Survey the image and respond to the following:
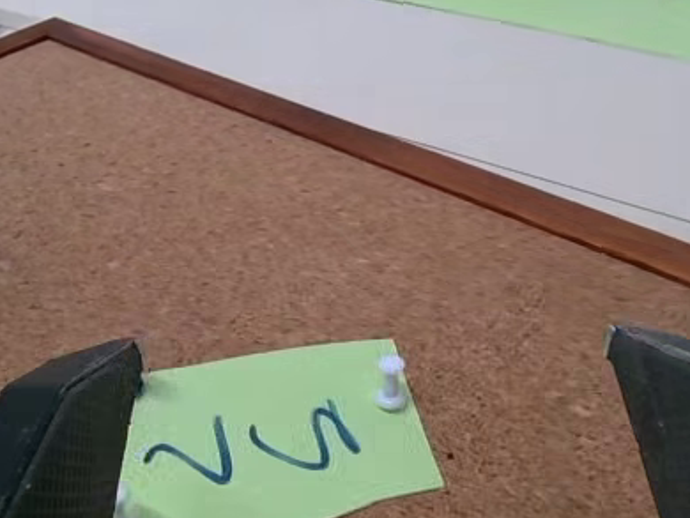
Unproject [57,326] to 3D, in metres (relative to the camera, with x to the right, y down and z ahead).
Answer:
(-0.084, 0.020, 0.198)

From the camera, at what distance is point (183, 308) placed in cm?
20.3

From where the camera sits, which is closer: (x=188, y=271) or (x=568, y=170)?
(x=188, y=271)

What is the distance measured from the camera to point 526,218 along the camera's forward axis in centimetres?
23.8

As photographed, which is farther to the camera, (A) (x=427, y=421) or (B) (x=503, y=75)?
(B) (x=503, y=75)

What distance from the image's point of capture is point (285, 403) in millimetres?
176

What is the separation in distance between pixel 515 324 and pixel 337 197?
81 millimetres

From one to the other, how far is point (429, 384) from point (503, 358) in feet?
0.07

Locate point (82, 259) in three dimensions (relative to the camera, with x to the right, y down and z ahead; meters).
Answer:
(-0.085, 0.000, 0.221)

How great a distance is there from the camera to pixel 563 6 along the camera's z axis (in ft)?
1.36

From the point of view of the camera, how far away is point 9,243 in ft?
0.75

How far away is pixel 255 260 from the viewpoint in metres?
0.22

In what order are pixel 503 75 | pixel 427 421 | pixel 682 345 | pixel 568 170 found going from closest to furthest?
1. pixel 682 345
2. pixel 427 421
3. pixel 568 170
4. pixel 503 75

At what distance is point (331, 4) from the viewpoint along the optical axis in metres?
0.42

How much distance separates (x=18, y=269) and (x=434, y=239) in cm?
13.4

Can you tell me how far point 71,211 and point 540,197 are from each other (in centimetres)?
16.4

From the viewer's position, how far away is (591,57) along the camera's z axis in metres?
0.36

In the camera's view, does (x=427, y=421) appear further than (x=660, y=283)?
No

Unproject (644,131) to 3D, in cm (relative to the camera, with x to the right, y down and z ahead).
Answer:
(12.7, -5.4, 30.3)

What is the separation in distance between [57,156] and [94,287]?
0.09m

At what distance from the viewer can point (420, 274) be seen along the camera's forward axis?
0.22 metres

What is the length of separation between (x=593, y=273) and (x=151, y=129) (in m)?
0.18

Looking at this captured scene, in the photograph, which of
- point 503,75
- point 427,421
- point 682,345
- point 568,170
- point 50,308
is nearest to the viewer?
point 682,345
